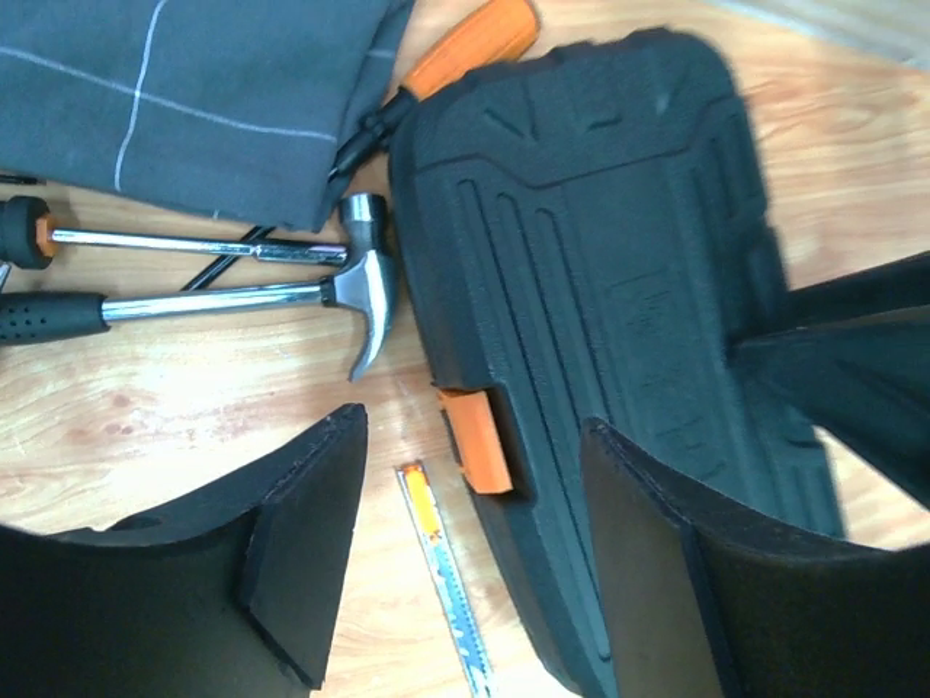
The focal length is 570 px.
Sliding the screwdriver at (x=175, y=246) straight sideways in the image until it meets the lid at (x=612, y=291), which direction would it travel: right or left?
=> right
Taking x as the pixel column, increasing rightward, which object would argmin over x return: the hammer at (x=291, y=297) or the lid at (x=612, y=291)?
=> the hammer
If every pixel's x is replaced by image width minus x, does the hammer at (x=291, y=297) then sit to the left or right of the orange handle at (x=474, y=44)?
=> right
